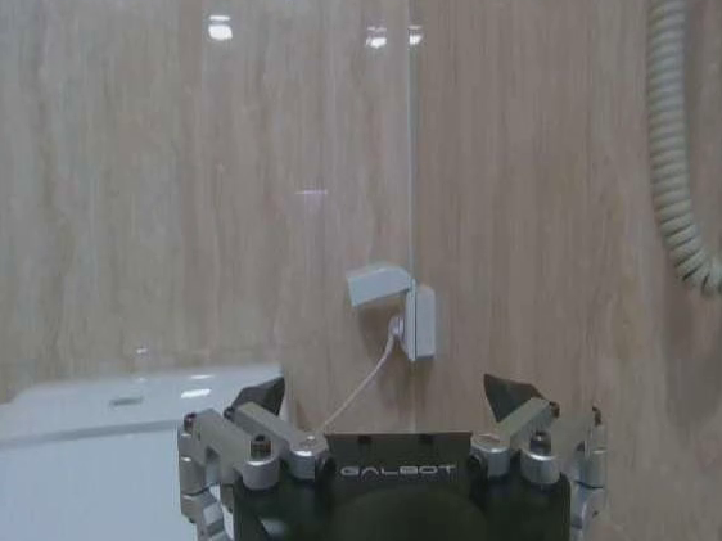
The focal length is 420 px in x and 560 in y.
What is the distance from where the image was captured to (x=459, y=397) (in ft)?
1.99

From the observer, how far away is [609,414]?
29.9 centimetres

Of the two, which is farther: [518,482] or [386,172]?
[386,172]

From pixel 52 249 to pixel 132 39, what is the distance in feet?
1.08

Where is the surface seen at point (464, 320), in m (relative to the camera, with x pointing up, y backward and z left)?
(-0.053, -0.580, -0.146)

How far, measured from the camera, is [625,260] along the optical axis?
0.28 m

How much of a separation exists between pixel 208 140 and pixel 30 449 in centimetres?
49.7

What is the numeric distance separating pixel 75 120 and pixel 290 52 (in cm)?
41.1

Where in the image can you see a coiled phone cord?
[669,117]

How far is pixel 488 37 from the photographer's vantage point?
491 mm

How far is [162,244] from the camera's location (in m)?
0.79

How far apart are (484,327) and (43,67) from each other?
2.775 feet

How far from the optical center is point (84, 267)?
0.77 meters

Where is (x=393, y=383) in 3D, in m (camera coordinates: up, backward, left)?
(-0.167, -0.817, -0.066)

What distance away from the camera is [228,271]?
2.660ft

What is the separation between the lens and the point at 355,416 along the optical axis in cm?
81.5

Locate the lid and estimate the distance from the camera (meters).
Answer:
(71,474), 0.440 meters

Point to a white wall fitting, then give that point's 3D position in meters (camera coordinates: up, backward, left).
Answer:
(424, 323), at (-0.068, -0.714, -0.111)

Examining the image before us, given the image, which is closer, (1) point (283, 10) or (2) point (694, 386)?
(2) point (694, 386)

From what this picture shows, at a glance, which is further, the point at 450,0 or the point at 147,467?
the point at 450,0
